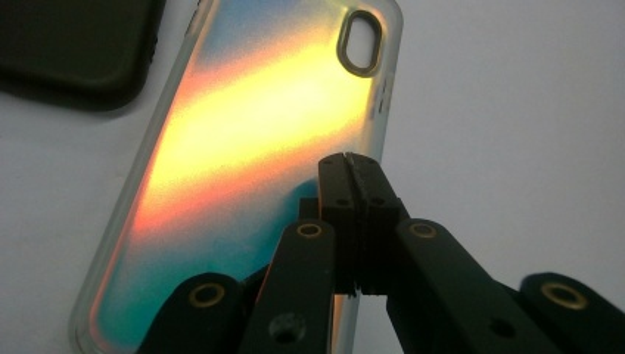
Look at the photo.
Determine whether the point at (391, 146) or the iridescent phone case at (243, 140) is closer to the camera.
The iridescent phone case at (243, 140).

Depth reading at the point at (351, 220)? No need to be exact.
Approximately 0.08 m.

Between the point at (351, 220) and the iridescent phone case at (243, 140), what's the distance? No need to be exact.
Approximately 0.05 m.

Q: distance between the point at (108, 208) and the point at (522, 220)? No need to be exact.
Approximately 0.17 m.

